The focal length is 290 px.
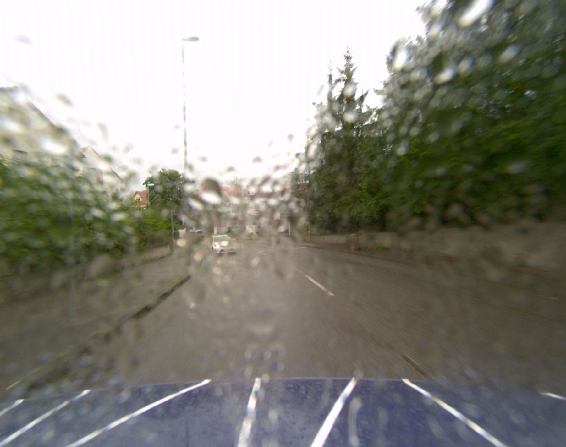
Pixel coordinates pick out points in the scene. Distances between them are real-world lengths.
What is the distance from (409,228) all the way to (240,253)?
11756mm

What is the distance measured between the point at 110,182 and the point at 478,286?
39565 millimetres

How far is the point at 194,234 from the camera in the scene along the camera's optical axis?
176 feet

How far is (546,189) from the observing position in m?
7.37

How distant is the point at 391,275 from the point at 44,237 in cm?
1063

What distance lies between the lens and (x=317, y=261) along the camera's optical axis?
46.1 ft

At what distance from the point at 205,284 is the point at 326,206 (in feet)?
44.8

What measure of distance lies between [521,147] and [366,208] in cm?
839

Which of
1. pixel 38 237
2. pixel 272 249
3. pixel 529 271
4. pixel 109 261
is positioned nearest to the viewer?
pixel 38 237

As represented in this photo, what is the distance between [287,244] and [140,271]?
664 inches

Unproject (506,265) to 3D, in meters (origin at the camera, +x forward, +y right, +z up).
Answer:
(9.24, 6.69, -1.29)

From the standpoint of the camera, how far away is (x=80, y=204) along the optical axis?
28.7 feet

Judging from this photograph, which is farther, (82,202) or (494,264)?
(494,264)

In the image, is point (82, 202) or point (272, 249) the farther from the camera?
point (272, 249)

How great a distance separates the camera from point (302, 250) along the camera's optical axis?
20.2 metres

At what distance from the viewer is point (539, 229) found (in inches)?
333

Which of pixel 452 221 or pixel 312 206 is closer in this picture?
pixel 452 221

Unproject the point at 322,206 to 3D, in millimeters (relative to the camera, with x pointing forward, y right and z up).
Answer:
(23337, 3023, 1309)

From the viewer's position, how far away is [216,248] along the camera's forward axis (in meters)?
20.1

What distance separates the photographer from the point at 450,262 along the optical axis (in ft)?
36.7

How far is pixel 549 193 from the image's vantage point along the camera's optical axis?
8.16 meters

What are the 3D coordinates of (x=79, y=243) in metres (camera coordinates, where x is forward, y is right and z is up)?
(8.00, -6.11, -0.60)

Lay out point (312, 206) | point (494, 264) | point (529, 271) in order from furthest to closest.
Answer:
1. point (312, 206)
2. point (494, 264)
3. point (529, 271)
